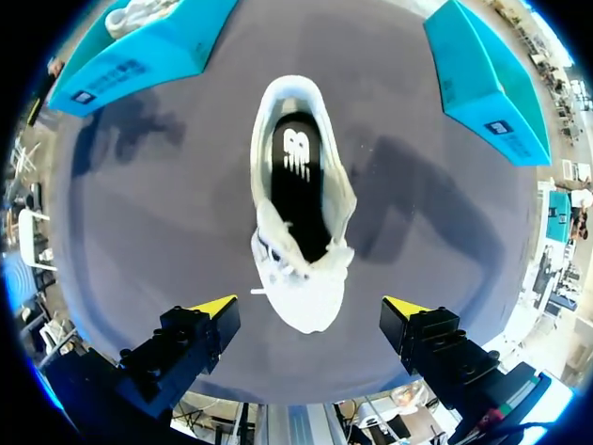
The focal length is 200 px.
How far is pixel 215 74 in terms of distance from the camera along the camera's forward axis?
21.8cm

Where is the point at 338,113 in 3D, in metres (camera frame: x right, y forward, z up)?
(0.056, 0.240, 0.151)

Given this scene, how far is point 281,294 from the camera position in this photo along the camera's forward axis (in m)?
0.21

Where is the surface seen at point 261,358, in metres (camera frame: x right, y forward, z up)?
(-0.066, 0.284, -0.237)

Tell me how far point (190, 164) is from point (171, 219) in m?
0.08

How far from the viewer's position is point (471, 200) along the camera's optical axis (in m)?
0.27

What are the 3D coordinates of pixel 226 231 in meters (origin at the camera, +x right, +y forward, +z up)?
(-0.093, 0.252, -0.012)

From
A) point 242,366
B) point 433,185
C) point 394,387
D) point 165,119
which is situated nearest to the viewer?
point 165,119

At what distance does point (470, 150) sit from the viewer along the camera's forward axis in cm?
25.9

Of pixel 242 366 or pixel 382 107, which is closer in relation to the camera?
pixel 382 107

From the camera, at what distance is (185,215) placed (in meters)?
0.24

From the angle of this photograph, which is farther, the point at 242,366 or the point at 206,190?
the point at 242,366

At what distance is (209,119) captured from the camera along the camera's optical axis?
229 millimetres

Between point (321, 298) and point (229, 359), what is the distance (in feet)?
0.77

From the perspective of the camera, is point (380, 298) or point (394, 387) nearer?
point (380, 298)

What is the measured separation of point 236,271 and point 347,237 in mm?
160

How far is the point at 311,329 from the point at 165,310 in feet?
0.82

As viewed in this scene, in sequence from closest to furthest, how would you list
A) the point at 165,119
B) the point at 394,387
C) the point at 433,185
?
the point at 165,119, the point at 433,185, the point at 394,387

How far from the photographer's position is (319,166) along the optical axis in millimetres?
204

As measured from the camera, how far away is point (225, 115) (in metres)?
0.23

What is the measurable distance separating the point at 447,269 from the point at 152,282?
0.53 metres

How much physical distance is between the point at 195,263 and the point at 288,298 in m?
0.15

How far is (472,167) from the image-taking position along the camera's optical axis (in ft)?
0.87
